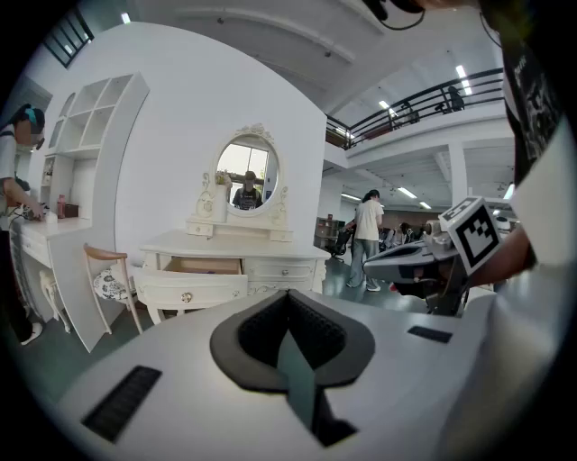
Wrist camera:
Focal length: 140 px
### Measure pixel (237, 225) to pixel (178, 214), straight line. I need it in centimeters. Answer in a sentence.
The actual distance between pixel (237, 225) and pixel (178, 214) is close to 45.1 centimetres.

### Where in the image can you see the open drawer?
(195, 277)

